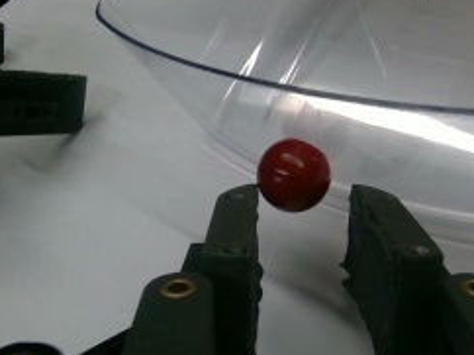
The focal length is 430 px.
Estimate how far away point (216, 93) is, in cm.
17.3
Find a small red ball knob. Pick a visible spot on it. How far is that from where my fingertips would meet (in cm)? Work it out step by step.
Where the fingertips would meet: pixel (303, 218), depth: about 11.2 cm
Small red ball knob: pixel (292, 173), depth: about 8.8 cm
Forward = object depth - fingertip depth = 8.8 - 11.2 = -2.4 cm
Right of the fingertips: about -0.4 cm
Down from the fingertips: about -1.1 cm
Straight-line distance = sqrt(forward^2 + right^2 + down^2) = sqrt((-2.4)^2 + (-0.4)^2 + (-1.1)^2) = 2.7 cm
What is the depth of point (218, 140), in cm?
15.9
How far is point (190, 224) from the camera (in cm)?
14.2
